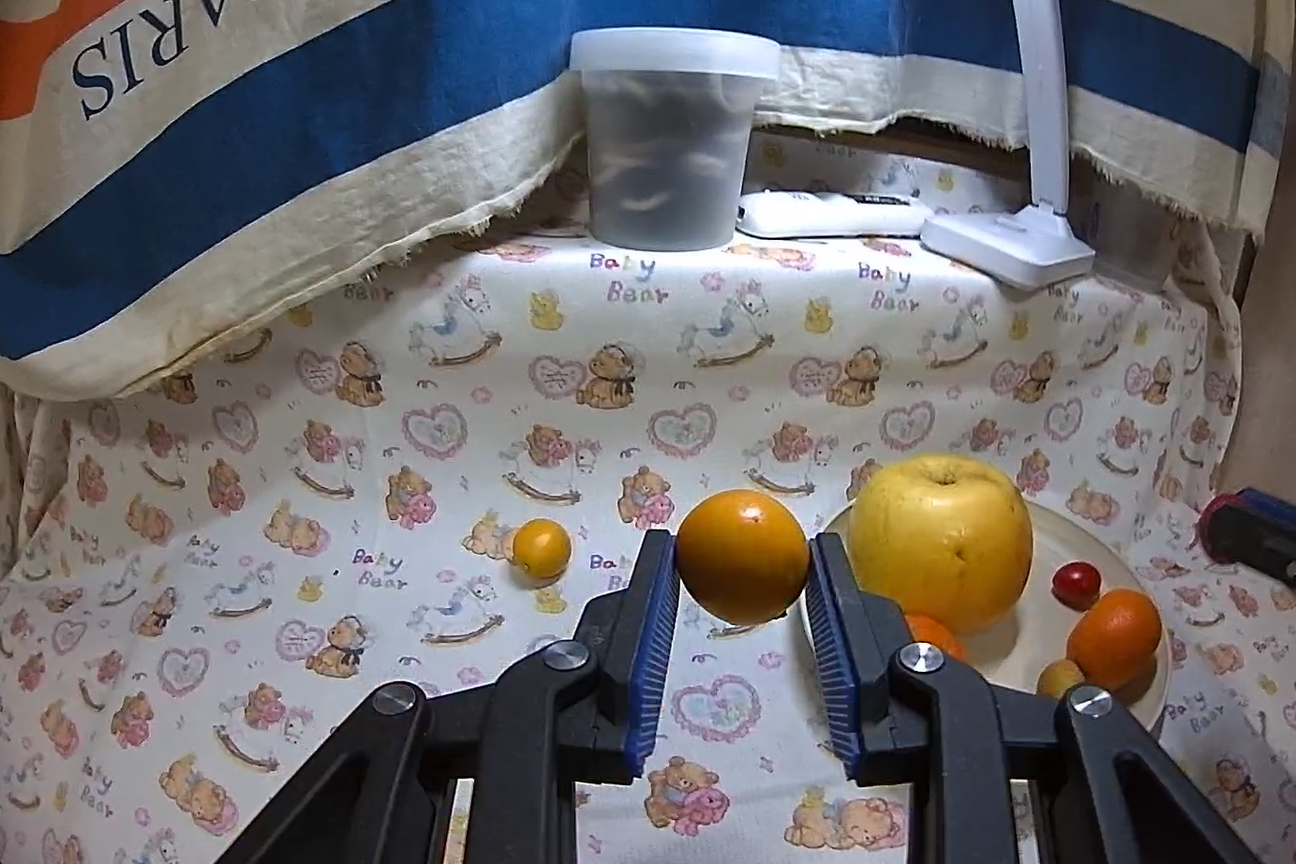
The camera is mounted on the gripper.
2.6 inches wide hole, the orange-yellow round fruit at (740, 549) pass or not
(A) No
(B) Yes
B
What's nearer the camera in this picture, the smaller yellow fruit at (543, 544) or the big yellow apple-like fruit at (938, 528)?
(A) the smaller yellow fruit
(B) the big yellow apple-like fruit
B
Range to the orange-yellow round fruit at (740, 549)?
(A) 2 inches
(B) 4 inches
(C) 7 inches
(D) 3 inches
B
